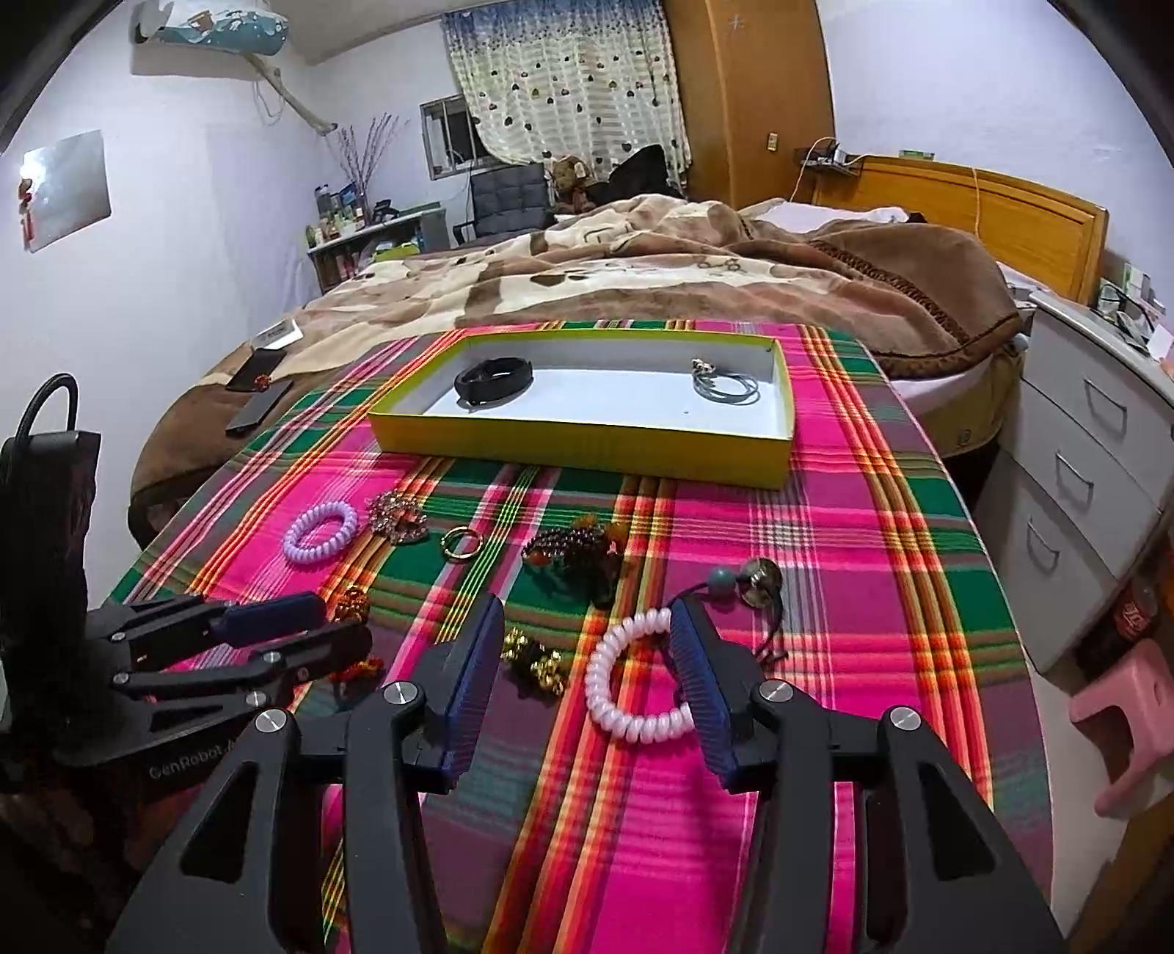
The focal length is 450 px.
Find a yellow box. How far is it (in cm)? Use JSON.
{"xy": [625, 379], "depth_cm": 35.5}
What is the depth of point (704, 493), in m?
0.239
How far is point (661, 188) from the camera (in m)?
2.146
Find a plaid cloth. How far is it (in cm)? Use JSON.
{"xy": [572, 842], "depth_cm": 11.3}
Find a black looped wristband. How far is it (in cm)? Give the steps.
Location: (495, 379)
Opposite edges: (456, 392), (532, 367)
Apparent size = √((532 − 456)² + (392 − 367)²) = 80 px
True size ≈ 6.5 cm
Depth = focal length × true size / apparent size = 450 × 6.5 / 80 = 36.6 cm
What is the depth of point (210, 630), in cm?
14.1
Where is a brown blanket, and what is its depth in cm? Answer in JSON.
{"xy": [923, 296], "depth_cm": 59.9}
